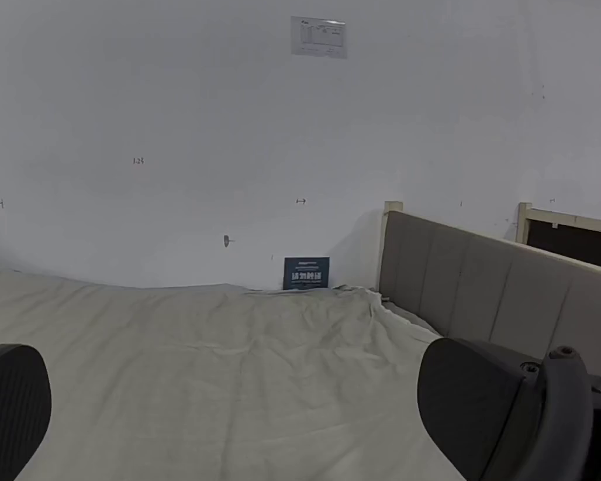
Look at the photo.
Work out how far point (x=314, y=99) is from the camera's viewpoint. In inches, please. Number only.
45.6
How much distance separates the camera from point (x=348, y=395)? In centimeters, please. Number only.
63.4
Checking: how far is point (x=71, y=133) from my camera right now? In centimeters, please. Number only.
98.7
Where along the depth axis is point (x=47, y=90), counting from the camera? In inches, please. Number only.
36.4
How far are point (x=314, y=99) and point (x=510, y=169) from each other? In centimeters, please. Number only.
104.3
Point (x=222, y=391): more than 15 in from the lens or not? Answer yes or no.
yes
